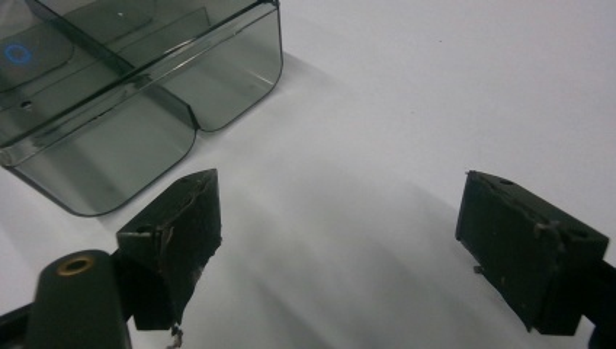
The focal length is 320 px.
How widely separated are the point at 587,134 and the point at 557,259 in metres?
0.136

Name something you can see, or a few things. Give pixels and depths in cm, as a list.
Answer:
- box (137, 87): 11.5 cm

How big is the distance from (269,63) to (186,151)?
62 mm

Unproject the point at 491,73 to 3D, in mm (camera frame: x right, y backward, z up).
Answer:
(110, -186, 61)

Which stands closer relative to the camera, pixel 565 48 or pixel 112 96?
pixel 112 96

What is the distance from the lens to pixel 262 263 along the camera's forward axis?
4.79 inches

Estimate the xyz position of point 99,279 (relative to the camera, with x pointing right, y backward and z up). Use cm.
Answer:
(-3.7, -5.7, -1.9)

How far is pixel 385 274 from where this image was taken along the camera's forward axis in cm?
11.9

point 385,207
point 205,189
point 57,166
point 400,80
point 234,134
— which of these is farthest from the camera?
point 400,80

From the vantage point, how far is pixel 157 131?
132 millimetres

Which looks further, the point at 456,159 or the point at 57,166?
the point at 456,159

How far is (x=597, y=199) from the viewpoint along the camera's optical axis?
5.32 inches

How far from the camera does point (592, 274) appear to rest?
6.3cm

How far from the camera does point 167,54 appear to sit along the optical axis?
0.120 metres

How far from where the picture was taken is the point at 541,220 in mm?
68

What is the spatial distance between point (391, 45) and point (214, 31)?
4.84 inches

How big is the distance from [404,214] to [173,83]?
4.29 inches

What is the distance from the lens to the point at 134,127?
12.2 cm
